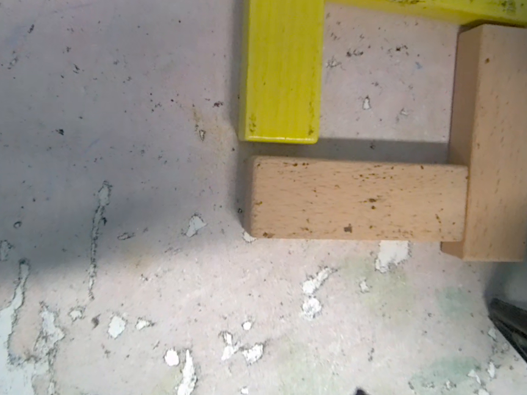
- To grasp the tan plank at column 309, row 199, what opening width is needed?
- 2.8cm
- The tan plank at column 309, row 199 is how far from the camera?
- 15.6cm
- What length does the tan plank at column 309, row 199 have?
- 8.9cm
